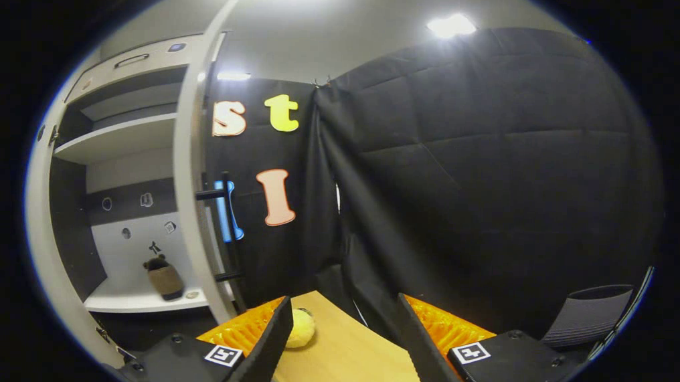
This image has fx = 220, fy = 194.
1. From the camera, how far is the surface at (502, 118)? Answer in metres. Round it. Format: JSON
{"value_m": 0.53}
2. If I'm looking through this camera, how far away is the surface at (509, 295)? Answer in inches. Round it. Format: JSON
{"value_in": 19}
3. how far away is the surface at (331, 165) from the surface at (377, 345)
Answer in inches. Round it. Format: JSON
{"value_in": 39}
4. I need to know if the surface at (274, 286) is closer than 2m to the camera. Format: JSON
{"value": true}
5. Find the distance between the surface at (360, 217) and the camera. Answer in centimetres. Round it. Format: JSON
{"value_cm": 101}
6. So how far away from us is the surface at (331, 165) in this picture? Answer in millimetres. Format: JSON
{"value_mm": 1184}
